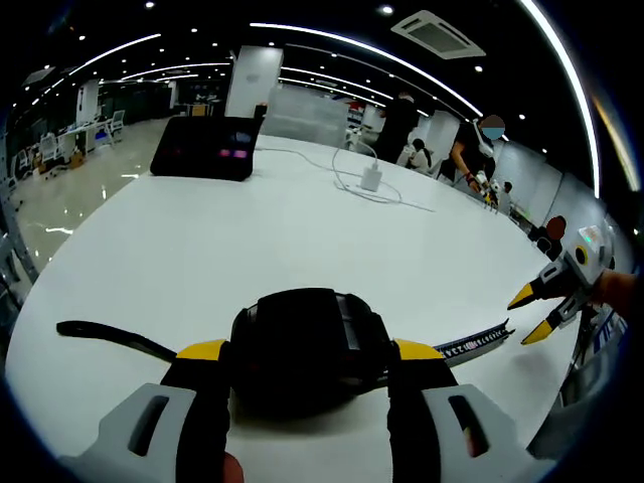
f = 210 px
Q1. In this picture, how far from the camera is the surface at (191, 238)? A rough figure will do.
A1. Its depth is about 9 in.

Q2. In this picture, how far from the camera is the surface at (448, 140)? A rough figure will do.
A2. Its depth is about 183 in.

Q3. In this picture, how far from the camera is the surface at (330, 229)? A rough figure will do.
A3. Its depth is about 13 in.

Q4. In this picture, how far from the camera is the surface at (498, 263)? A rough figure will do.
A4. Its depth is about 16 in.

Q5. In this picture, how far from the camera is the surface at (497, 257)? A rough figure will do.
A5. Its depth is about 17 in.

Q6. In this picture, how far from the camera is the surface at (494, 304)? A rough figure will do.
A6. Its depth is about 10 in.

